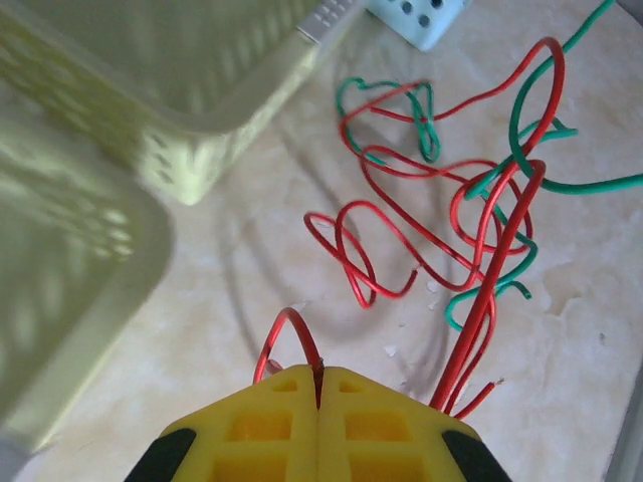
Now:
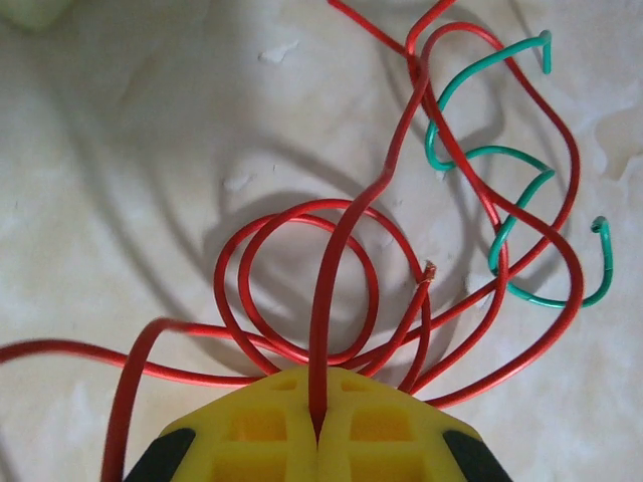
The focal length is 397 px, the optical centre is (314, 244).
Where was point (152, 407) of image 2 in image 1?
hidden
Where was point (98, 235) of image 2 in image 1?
[212, 336]
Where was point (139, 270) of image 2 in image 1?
[234, 362]
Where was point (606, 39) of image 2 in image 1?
[551, 213]
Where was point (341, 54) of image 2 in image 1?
[369, 221]
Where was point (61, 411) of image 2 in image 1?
hidden
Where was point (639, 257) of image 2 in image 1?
[574, 375]
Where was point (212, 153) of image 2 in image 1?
[284, 285]
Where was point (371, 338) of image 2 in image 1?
hidden
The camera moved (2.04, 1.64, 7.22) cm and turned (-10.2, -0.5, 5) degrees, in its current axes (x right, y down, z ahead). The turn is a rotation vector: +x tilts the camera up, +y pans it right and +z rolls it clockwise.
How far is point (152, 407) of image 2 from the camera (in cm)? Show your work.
Match in image 1: hidden, so can't triangulate
Estimated depth ≈ 11.2 cm
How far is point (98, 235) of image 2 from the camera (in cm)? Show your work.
Match in image 1: (212, 336)
Lens distortion: small
Corrected for the turn = (212, 336) rotated by (10.2, 0.5, -5) degrees = (223, 272)
Disparity in x = 223 - 98 = 125 px
Pixels from centre = 223 - 314 = -91 px
Depth = (focal length · move right - pixels from centre · move ahead) / disparity = (397 · 2.04 - (-91) · 7.22) / 125 = (809.88 - (-657.02)) / 125 = 1466.9 / 125 = 11.7 cm
